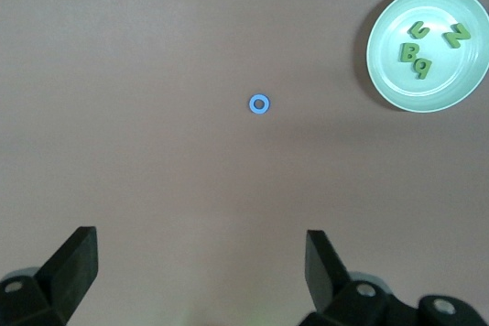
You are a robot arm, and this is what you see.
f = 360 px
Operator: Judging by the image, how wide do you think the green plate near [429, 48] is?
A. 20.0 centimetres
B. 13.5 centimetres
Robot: A. 20.0 centimetres
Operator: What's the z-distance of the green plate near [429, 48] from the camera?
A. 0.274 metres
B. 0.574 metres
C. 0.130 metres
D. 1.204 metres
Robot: B. 0.574 metres
